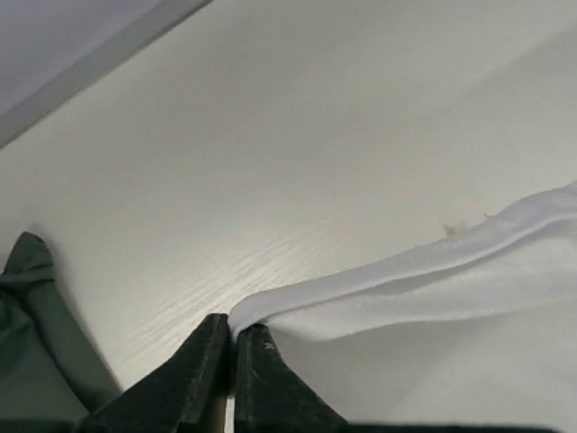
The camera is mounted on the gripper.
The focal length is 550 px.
**Question:** Tell me the distance from the camera to the spot at <364, 127>. A rough figure will do. Spell it out.
**Answer:** forty-two centimetres

**Question:** Tell me how far into the scene the spot at <377, 358> sits, measured from the camera. A rough figure will do. Spell it out.
**Answer:** thirty-eight centimetres

**Question:** Tell me if the spot at <40, 368> is beyond 84 centimetres from the camera.
**Answer:** no

**Question:** Give me the depth of the spot at <175, 208>. A rough figure will do. Spell it out.
**Answer:** forty-two centimetres

**Question:** So how far is the spot at <364, 127> from the spot at <401, 202>? A rough figure will do. Spell it out.
**Answer:** six centimetres

**Question:** distance camera the spot at <401, 202>
A rough figure will do. Spell it out.
**Answer:** forty centimetres

**Question:** Say the depth of the spot at <509, 14>. A rough figure will do. Spell it out.
**Answer:** forty-two centimetres

